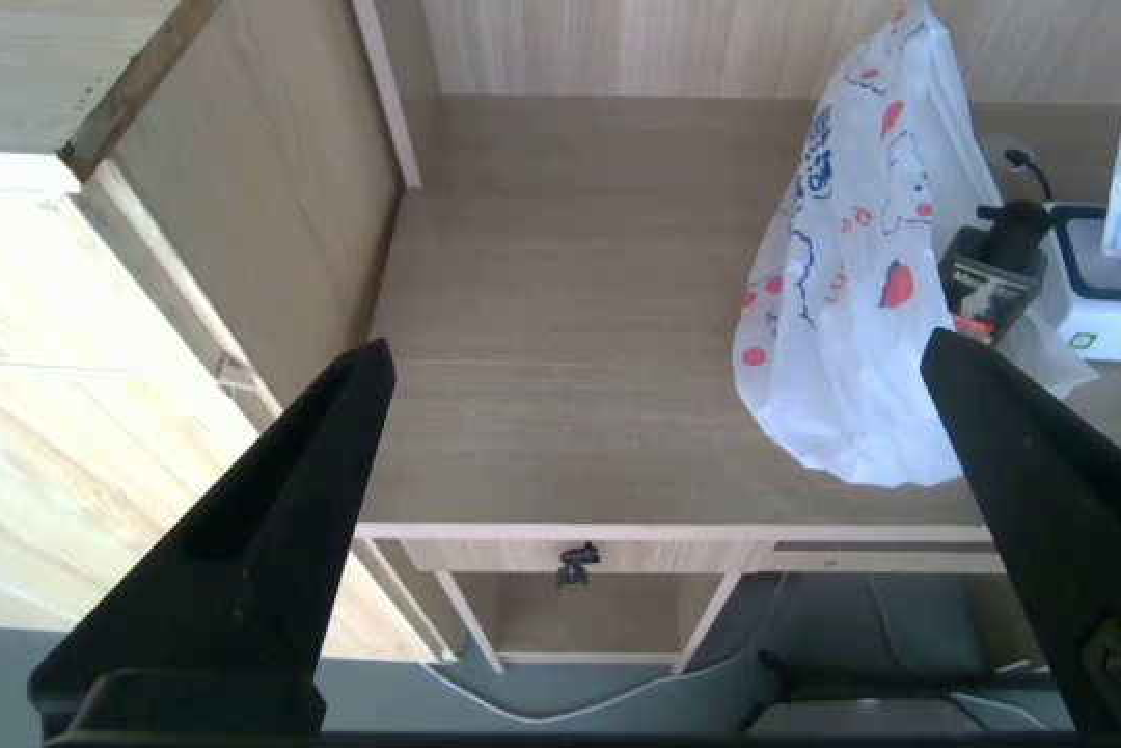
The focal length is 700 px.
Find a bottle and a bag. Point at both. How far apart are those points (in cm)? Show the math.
Bottle: at (991, 269), depth ≈ 46.3 cm
Bag: at (843, 312), depth ≈ 44.2 cm
Difference across the image ≈ 11.2 cm
Depth difference = 46.3 - 44.2 = 2.1 cm
Total distance = sqrt(difference across the image^2 + depth difference^2) = sqrt(11.2^2 + 2.1^2) = 11.4 cm
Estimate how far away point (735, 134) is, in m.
0.69
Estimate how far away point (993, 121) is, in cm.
71.1
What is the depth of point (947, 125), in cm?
55.8
